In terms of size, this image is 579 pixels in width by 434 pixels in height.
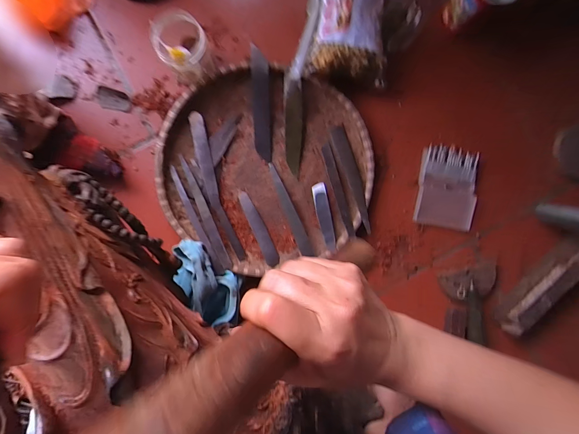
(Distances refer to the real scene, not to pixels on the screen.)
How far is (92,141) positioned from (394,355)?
19.20 inches

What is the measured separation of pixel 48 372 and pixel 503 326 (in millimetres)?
614

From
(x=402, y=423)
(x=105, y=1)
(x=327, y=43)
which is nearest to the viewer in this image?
(x=402, y=423)

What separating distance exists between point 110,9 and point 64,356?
541 mm

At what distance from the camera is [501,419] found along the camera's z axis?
0.203m

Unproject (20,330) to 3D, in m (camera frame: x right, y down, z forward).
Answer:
(-0.124, 0.052, 0.135)

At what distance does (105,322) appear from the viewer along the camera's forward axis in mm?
233

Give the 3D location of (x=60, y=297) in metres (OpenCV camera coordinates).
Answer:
(-0.174, 0.061, 0.223)

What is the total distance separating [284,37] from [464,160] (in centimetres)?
37.9

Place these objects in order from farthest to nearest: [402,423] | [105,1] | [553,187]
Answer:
1. [553,187]
2. [105,1]
3. [402,423]

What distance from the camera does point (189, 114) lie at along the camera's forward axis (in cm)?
47.5

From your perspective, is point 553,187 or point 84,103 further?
point 553,187

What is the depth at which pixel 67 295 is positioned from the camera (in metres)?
0.225

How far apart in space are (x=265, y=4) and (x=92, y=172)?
408 millimetres

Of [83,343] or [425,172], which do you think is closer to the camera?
[83,343]

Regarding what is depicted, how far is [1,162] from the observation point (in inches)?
8.77

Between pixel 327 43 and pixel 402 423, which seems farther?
pixel 327 43

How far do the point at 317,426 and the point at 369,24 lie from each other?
53.8 cm

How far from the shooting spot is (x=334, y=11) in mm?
449

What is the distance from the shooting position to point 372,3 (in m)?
0.460

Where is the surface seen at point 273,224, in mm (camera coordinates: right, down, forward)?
(-27, 13, 487)

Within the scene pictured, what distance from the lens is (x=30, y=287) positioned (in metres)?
0.139

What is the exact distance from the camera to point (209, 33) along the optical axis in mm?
498
